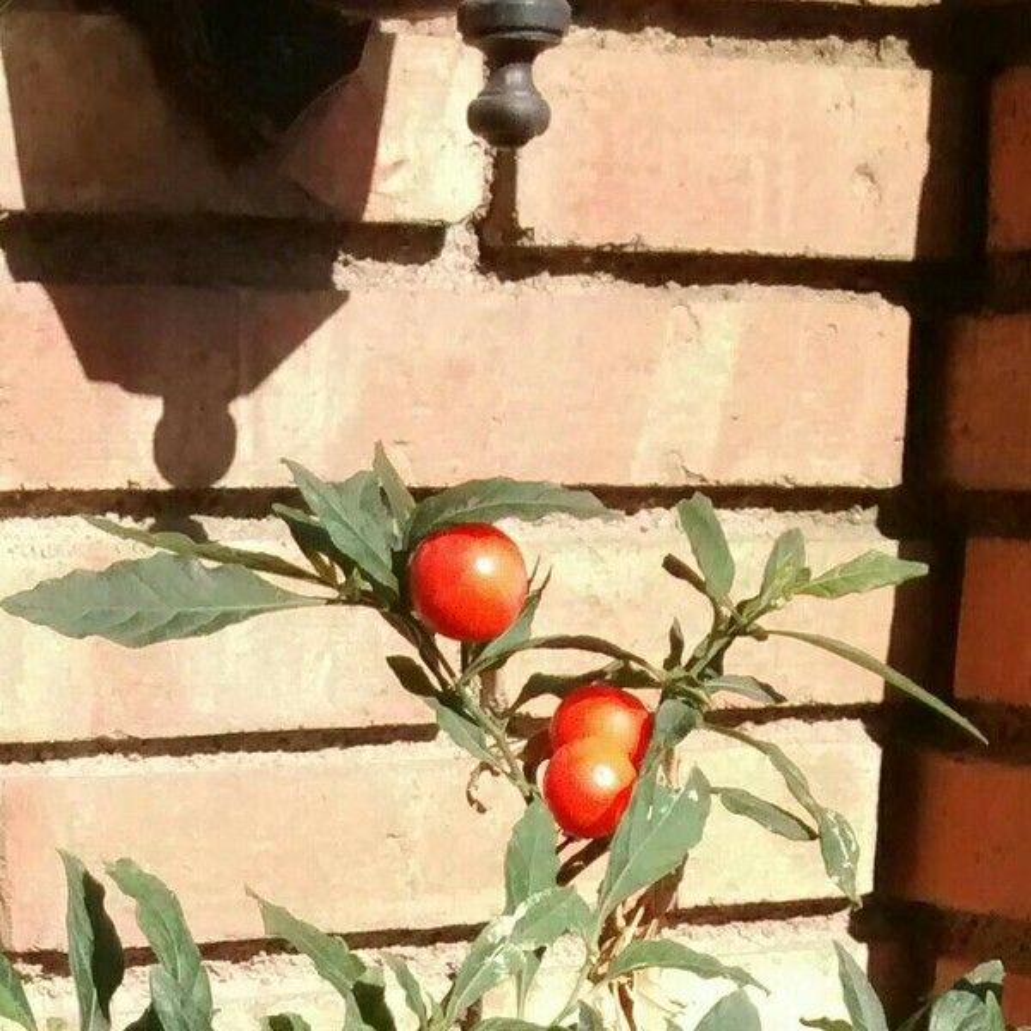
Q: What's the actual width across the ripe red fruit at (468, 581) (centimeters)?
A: 1.8 cm
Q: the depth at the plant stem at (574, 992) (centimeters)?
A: 37.0 cm
